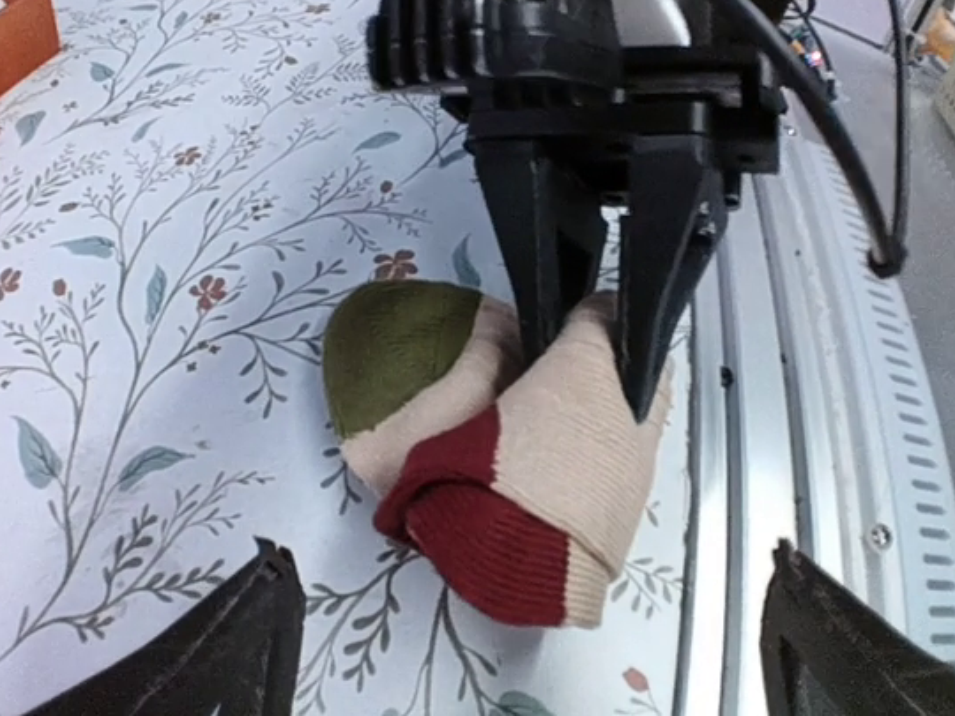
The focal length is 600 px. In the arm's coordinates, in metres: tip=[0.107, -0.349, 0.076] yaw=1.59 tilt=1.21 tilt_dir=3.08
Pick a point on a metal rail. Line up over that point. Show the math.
Metal rail: at (816, 400)
Going straight down, the gripper lands at: (502, 619)
Gap right in the picture ~ 0.135 m
Gap up in the picture ~ 0.093 m
Picture right, in the arm's axes = (cos(yaw), sin(yaw)) = (cos(1.59), sin(1.59)) = (-0.019, 1.000)
Picture up, in the arm's axes = (-sin(yaw), cos(yaw)) = (-1.000, -0.019)
Move = gap right * picture right + gap up * picture up = 0.135 * (-0.019, 1.000) + 0.093 * (-1.000, -0.019) = (-0.096, 0.133) m
Target = tip + move = (0.107, -0.349) + (-0.096, 0.133) = (0.011, -0.216) m
Length of the move = sqrt((-0.096)**2 + 0.133**2) = 0.164 m
Lined up already (within 0.02 m)? 0.164 >= 0.02, so no
